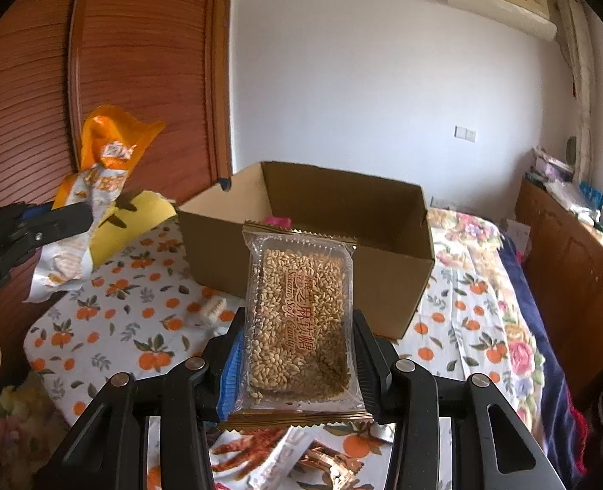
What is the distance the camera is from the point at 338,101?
1751 millimetres

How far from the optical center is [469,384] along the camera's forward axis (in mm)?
60

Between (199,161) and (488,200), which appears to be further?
(488,200)

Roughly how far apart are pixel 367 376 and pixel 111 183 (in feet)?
0.590

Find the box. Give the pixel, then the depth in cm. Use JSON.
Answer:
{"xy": [348, 204], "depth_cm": 46.2}

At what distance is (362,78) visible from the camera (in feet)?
5.244

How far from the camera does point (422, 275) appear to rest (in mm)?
230

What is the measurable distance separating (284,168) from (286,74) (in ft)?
5.794

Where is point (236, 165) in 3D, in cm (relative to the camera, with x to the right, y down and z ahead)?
(-60.7, -75.1, 232.6)

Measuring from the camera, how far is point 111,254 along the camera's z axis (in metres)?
0.559

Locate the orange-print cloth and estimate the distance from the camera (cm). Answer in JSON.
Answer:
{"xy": [137, 331], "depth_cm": 27.7}

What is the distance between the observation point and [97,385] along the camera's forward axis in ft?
0.651

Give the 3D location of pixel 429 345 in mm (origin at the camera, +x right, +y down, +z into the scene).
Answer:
(158, 124, 277)

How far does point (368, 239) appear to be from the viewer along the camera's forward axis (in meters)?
0.481

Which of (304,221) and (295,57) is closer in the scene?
(304,221)

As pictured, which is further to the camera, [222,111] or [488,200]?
[222,111]

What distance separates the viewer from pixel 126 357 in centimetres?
24.1

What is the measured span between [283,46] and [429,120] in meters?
1.266

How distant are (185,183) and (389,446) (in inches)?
46.53

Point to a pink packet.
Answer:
(279, 221)
